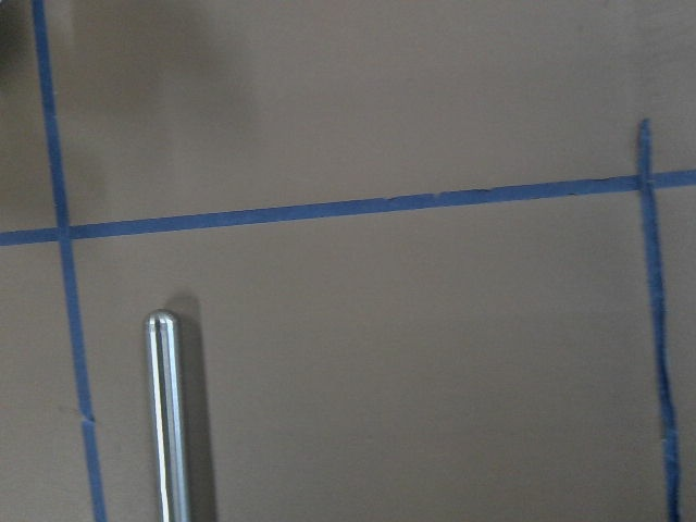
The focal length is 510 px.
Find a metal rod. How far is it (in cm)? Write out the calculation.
Position in the image: (160, 325)
Edges: (152, 417), (182, 415)
Size in the image = √((182 − 152)² + (417 − 415)²) = 30 px
Real size ≈ 2.2 cm
Depth = focal length × real size ÷ size in the image = 510 × 2.2 ÷ 30 = 37.4 cm
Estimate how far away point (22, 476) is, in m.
0.376
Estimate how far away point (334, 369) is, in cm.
34.8
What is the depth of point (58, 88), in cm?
36.0
